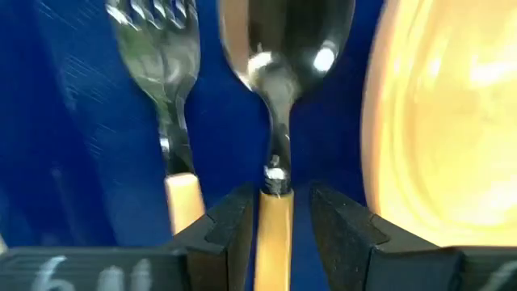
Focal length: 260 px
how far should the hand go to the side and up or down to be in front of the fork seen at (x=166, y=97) 4.2 centimeters left / 4.1 centimeters up
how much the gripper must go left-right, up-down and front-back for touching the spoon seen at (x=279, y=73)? 0.3 centimeters left / 4.8 centimeters up / 0.1 centimeters back
